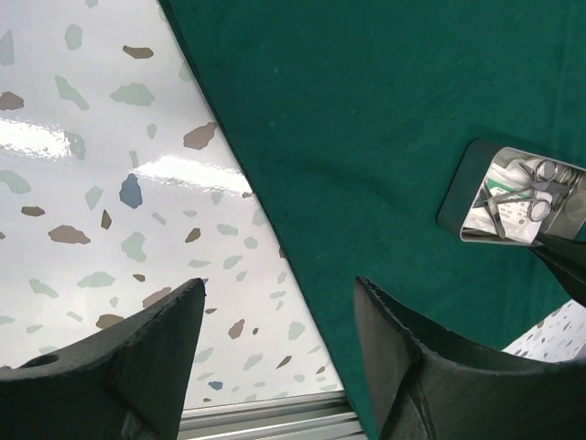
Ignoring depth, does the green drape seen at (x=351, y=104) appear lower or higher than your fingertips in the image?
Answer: higher
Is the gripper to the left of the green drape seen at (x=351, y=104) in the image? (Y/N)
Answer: Y
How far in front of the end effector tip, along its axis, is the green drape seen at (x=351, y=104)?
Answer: 14.2 centimeters
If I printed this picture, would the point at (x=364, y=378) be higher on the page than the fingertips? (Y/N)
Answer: N
